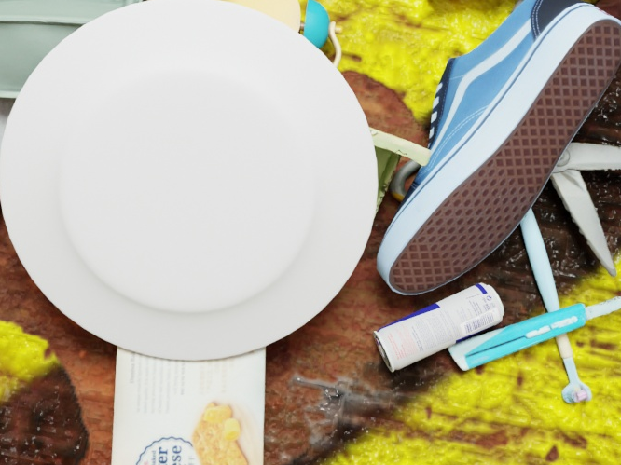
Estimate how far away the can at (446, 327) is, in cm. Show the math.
Edge pixels: (380, 353), (500, 297)
Physical size ≈ 9.8 cm
Apparent size = √((500 − 380)² + (353 − 297)²) = 132 px
Focal length ≈ 860 px
Distance from the camera = focal length × physical size / apparent size = 860 × 9.8 / 132 = 63.8 cm
